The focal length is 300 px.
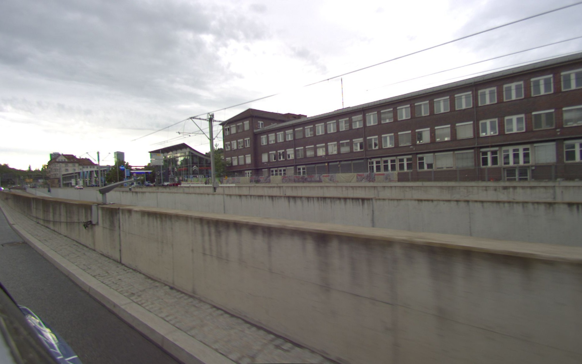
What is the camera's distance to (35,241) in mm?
7697

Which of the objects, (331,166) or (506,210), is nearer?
(506,210)

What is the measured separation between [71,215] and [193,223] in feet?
48.0

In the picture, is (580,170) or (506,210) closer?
(506,210)

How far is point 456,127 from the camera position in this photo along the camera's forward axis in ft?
133

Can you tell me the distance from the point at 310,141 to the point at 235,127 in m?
23.7

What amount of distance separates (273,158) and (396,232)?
5545 centimetres

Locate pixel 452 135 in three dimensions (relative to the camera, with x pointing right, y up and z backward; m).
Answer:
(22.39, 6.00, -40.92)

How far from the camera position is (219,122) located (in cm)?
2882

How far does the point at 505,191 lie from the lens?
17.6m

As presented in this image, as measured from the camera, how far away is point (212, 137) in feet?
92.5

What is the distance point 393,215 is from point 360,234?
1664 millimetres

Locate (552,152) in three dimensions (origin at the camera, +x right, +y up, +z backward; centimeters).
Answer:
(2980, 314, -3386)

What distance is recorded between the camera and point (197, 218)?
21617 mm

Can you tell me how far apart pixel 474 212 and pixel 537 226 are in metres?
1.61

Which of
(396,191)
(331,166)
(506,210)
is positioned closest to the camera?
(506,210)

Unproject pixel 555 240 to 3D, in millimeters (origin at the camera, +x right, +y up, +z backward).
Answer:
(7540, -1609, -8486)

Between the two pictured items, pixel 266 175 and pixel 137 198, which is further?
pixel 266 175

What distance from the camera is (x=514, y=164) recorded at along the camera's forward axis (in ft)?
119

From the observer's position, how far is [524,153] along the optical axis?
35.7m

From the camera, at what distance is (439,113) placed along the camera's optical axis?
137 ft

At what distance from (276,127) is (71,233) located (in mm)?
58146

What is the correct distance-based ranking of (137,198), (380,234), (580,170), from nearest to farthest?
(380,234) < (137,198) < (580,170)
